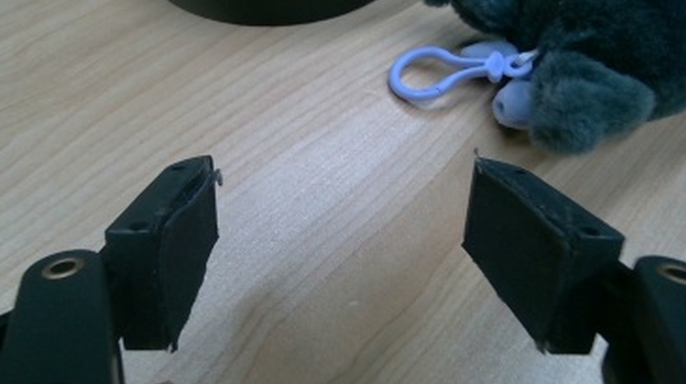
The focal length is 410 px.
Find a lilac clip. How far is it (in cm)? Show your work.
Pixel: (497, 66)
Edge pixels: (389, 83), (501, 54)
Span in the image = √((501 - 389)² + (83 - 54)²) = 116 px
Real span ≈ 4.3 cm
Distance from the camera = focal length · real span / span in the image = 410 · 4.3 / 116 = 15.2 cm
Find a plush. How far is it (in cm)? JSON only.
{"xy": [600, 10], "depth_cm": 12.8}
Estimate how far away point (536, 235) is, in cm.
7.2
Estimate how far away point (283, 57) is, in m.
0.18
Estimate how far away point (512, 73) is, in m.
0.15
